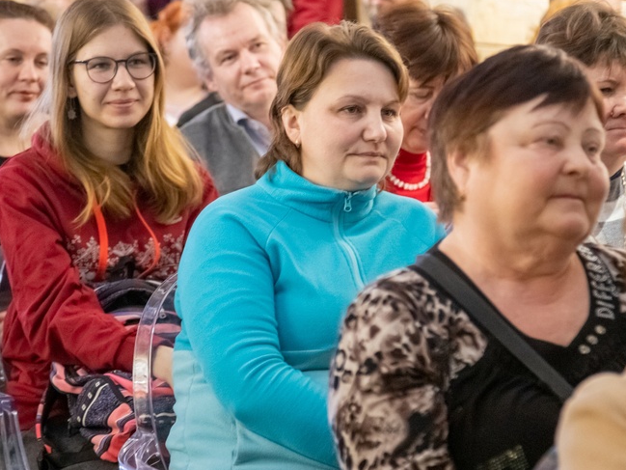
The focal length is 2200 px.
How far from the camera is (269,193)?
4.05 meters

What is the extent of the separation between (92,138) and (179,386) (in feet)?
4.77

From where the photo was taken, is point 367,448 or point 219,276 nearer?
point 367,448

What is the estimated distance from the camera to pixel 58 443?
4.49 metres

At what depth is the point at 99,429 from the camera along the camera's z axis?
4.38 metres

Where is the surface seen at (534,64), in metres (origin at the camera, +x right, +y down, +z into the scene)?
(0.31, -0.24, 3.03)

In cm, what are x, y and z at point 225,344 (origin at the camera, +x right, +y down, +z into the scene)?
(-15, 18, 370)

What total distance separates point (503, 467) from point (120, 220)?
7.61ft

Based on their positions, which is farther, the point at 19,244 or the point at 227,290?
the point at 19,244

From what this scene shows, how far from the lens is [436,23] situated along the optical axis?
5182 mm

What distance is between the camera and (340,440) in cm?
295

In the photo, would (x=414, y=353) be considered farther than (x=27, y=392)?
No

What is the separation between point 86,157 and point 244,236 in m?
1.37

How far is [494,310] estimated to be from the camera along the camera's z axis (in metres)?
2.96

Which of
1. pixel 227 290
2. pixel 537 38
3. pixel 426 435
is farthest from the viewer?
pixel 537 38

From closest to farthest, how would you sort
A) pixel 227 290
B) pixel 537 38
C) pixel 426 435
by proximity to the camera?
pixel 426 435
pixel 227 290
pixel 537 38

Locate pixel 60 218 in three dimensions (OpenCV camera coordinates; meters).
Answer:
(-0.57, -0.04, 4.98)

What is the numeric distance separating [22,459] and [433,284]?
2.03m

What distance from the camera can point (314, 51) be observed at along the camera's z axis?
4.11m

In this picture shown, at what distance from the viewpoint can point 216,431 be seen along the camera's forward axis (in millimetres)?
3834

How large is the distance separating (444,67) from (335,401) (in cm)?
228

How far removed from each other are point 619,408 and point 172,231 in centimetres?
290

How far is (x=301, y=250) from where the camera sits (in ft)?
13.0
